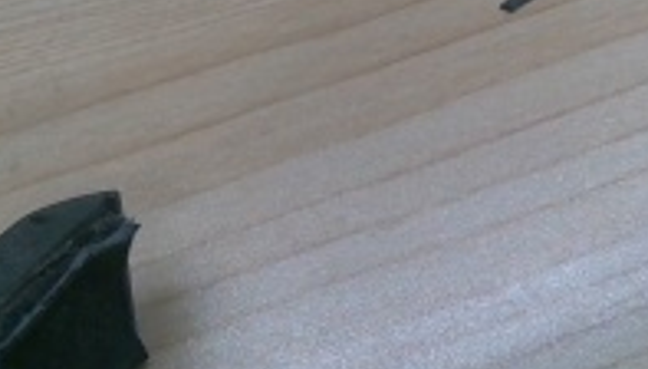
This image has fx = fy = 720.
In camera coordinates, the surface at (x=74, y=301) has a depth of 7.6cm.
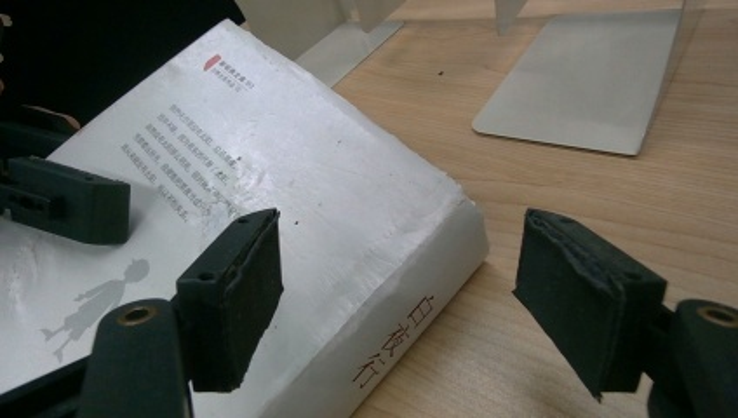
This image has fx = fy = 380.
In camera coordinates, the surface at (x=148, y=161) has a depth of 17.0cm.
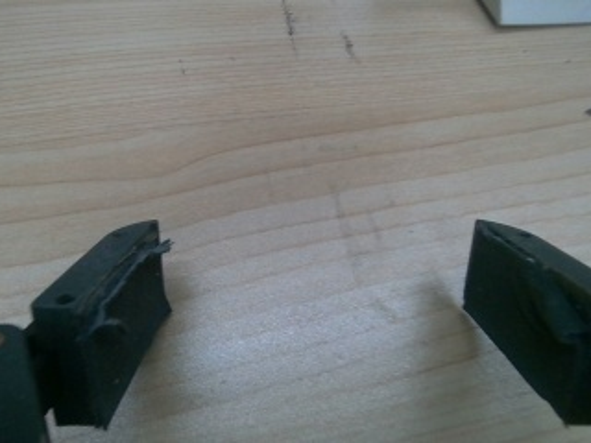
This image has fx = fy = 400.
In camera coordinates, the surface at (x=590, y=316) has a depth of 6.5cm.
